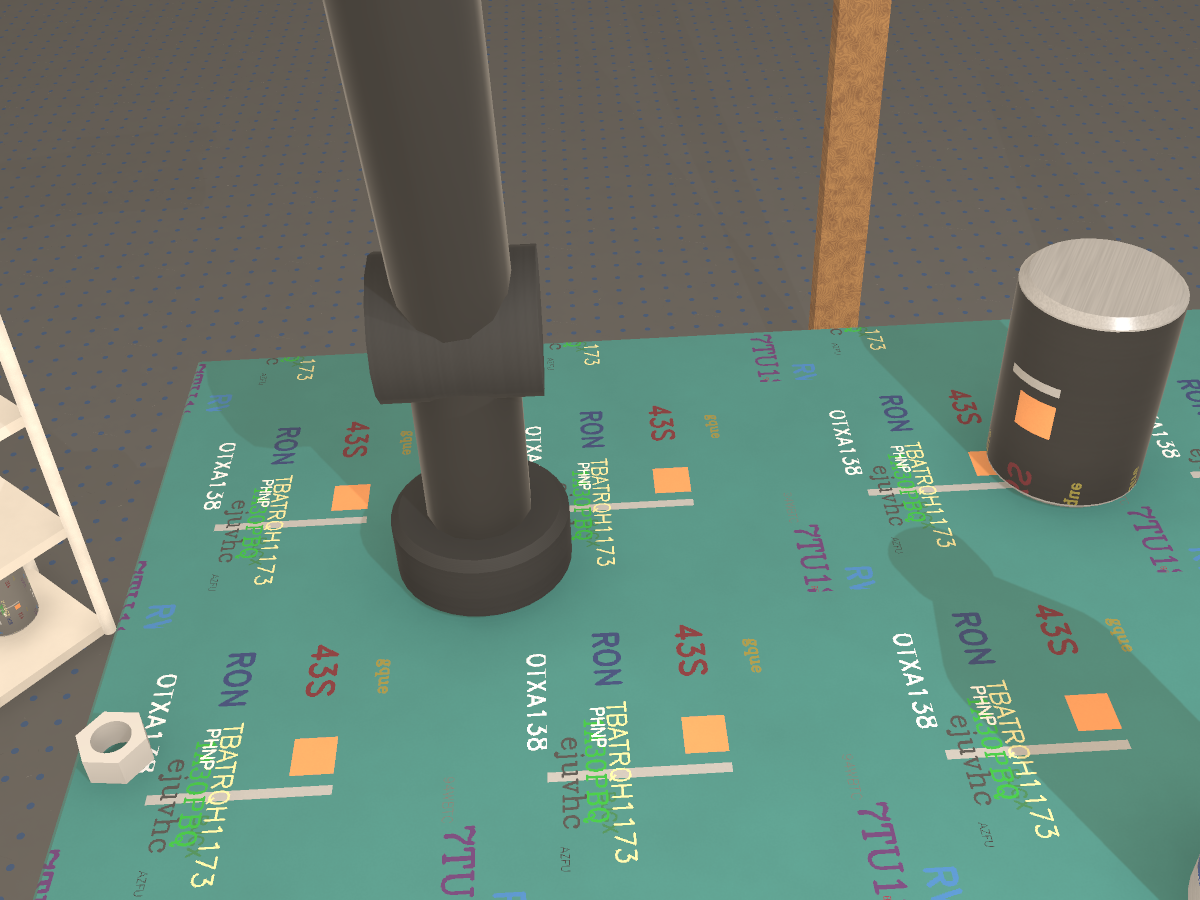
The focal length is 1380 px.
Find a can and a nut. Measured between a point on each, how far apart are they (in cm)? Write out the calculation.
Can: at (1084, 370), depth: about 61.0 cm
Nut: at (108, 736), depth: about 56.7 cm
Difference in the image plane: about 44.4 cm
Depth difference = 61.0 - 56.7 = 4.3 cm
Distance = sqrt(difference in the image plane^2 + depth difference^2) = sqrt(44.4^2 + 4.3^2) = 44.6 cm
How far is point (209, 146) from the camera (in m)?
2.71
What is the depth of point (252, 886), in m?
0.52
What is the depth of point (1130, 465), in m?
0.65
